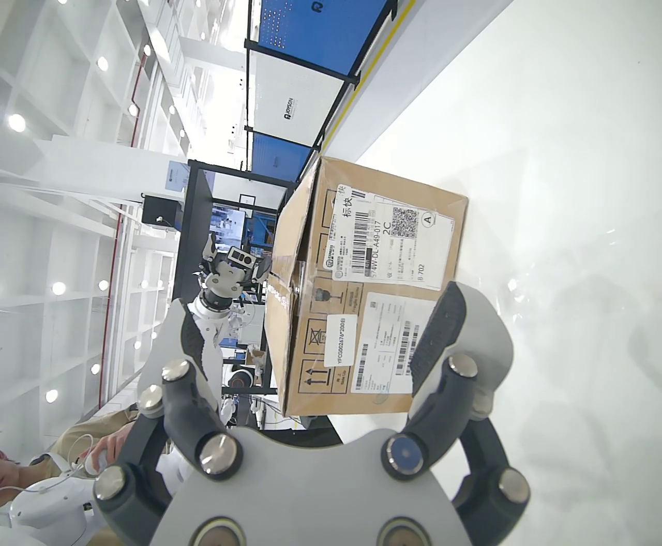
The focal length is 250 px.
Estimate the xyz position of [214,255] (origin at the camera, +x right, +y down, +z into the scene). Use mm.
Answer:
(-202, -41, 465)

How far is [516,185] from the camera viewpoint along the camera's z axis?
203mm

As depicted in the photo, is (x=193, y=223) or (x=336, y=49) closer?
(x=193, y=223)

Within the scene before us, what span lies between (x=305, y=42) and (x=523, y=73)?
275.2cm

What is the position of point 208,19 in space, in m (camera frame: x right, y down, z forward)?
(-2.048, -4.713, 4.059)

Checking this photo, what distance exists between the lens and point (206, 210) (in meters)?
1.004

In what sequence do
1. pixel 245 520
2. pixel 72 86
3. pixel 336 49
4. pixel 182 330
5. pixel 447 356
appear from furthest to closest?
1. pixel 72 86
2. pixel 336 49
3. pixel 182 330
4. pixel 447 356
5. pixel 245 520

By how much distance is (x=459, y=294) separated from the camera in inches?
3.40

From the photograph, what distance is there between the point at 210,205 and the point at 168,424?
1125 mm

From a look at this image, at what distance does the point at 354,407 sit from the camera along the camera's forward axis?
24.1 cm

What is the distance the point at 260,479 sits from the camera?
54 mm

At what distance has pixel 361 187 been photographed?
0.224m

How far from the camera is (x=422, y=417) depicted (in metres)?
0.064

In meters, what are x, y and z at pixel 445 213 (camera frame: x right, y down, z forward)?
(0.124, -0.065, 0.249)

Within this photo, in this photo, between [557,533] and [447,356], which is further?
[557,533]

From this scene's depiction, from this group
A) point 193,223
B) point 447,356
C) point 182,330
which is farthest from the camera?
point 193,223

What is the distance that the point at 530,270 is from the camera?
0.619ft

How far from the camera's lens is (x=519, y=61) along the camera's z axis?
198 millimetres

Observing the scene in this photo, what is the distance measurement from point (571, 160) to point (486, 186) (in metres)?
0.073

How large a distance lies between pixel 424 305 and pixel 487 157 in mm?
160

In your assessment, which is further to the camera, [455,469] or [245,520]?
[455,469]

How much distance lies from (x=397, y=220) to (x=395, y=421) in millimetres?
268

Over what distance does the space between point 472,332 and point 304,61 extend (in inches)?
120.72
